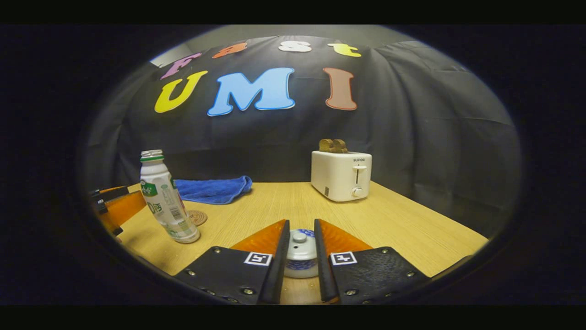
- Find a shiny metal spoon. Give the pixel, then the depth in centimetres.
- I can't tell, because I don't see any shiny metal spoon.
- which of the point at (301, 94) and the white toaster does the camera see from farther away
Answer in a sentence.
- Depth comparison of the point at (301, 94) and the white toaster: the farther is the point at (301, 94).
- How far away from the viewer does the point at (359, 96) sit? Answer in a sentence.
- Looking through the camera, the point at (359, 96) is about 48.2 cm away.
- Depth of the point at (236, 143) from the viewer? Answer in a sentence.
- The point at (236, 143) lies at roughly 48.9 cm from the camera.
